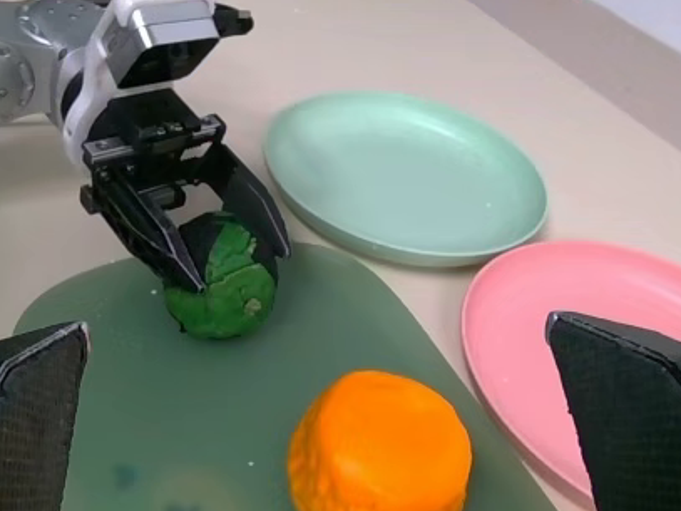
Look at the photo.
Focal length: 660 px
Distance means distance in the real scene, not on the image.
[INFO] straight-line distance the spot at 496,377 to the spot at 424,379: 4.0 cm
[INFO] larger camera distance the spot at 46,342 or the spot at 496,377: The spot at 496,377
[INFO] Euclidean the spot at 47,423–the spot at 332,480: 17.2 cm
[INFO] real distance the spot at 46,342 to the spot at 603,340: 7.3 cm
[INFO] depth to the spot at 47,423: 7.8 cm
